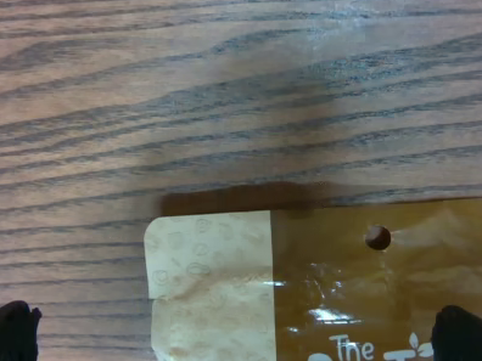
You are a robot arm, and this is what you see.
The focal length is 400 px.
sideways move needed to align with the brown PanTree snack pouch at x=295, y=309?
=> 1.5 centimeters to the right.
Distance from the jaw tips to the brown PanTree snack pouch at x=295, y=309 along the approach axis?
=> 2.2 centimeters.
